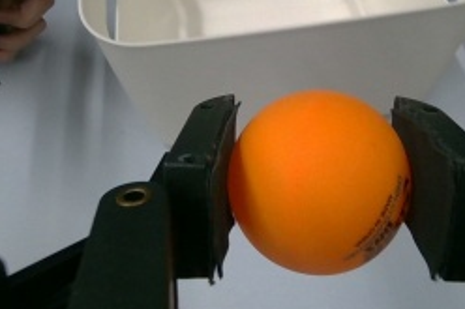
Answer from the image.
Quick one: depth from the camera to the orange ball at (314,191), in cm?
7.6 centimetres
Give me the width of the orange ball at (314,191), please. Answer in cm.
3.8 centimetres
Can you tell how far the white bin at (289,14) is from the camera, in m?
0.430 metres
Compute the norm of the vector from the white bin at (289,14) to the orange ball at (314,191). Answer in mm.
369 millimetres
